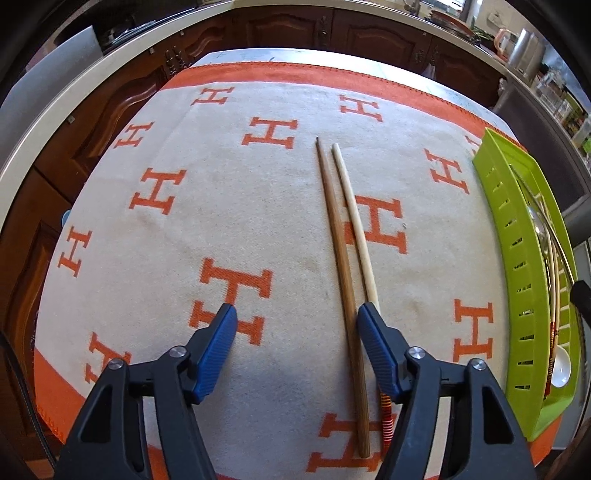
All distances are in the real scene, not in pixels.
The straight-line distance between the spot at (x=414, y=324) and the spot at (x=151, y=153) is 26.5 centimetres.
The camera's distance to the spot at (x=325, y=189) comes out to 15.8 centimetres.
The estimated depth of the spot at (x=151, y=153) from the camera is 17.7 centimetres.
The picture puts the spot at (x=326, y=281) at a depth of 13.4 centimetres.
